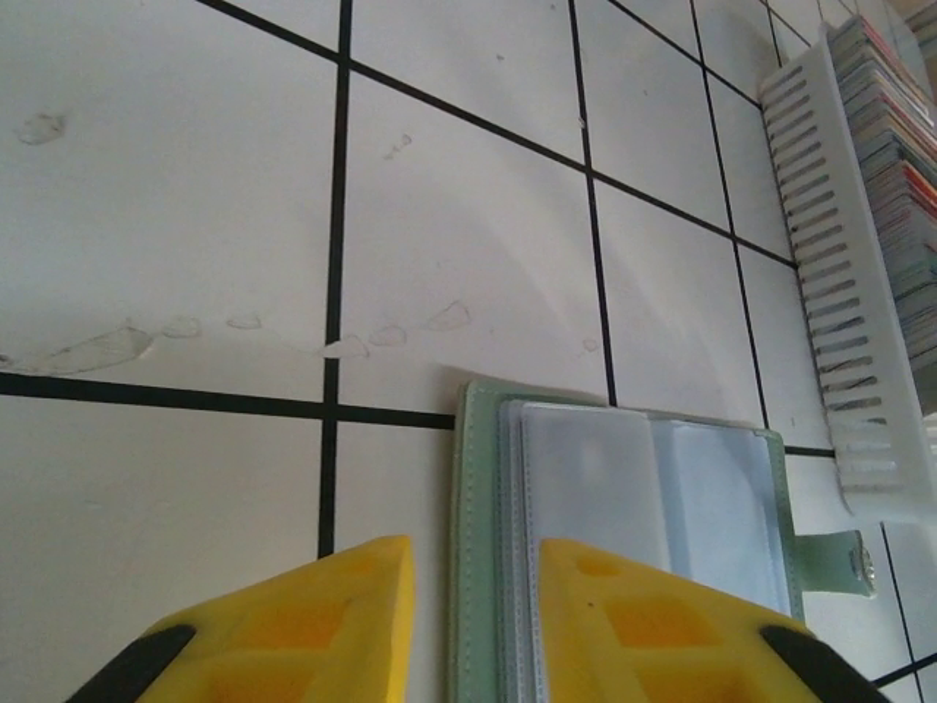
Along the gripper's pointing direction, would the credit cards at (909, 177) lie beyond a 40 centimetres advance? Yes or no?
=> no
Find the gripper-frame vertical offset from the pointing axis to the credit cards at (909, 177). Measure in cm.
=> 2.7 centimetres up
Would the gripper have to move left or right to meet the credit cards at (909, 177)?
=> right
